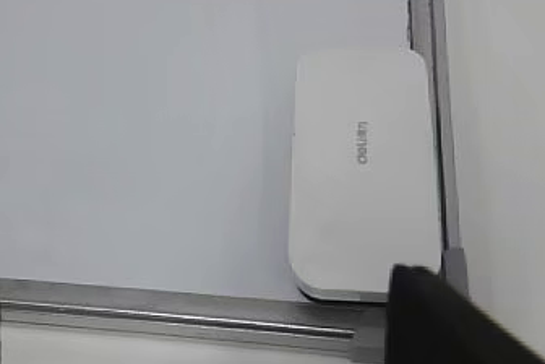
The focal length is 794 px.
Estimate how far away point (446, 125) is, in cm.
40.1
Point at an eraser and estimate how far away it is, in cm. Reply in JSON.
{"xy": [362, 174], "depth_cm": 34.7}
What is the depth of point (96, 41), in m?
0.456
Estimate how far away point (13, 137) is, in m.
0.423
